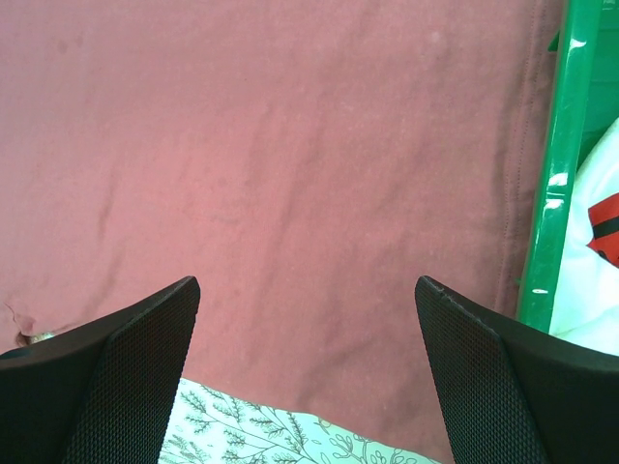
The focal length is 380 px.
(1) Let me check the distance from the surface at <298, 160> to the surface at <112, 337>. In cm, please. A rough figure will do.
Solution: ~19 cm.
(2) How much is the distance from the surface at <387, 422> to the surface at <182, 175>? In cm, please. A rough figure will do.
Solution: ~22 cm.
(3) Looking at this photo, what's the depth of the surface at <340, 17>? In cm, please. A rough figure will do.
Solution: ~25 cm.
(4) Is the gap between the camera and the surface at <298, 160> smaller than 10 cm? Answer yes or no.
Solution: No.
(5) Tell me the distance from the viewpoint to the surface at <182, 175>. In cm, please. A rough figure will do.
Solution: ~29 cm.
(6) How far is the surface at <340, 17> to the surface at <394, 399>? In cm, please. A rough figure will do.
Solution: ~25 cm.
